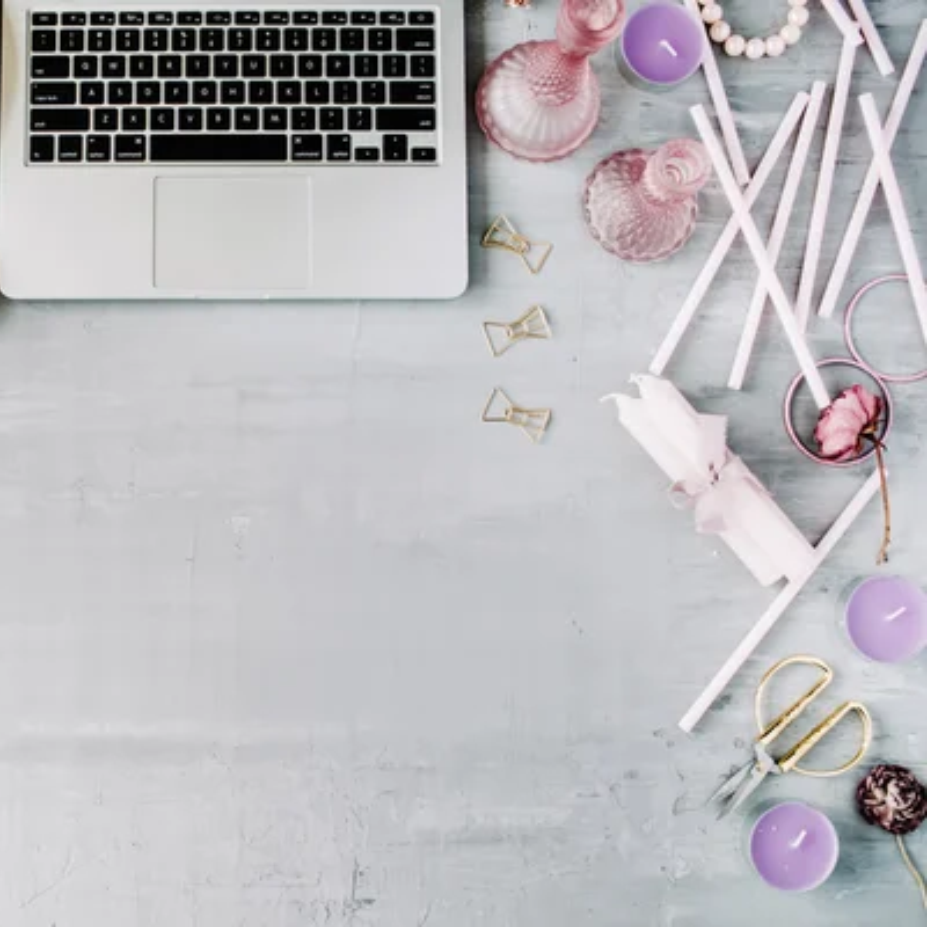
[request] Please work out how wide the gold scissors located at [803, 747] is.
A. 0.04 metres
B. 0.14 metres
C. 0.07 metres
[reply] C
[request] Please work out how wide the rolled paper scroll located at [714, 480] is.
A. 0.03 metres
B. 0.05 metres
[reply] B
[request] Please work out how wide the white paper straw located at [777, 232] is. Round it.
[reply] 0.01 metres.
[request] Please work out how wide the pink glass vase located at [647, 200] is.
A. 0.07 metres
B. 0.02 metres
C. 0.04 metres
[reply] A
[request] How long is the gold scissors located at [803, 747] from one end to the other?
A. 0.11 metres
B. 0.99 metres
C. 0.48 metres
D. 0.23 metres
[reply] A
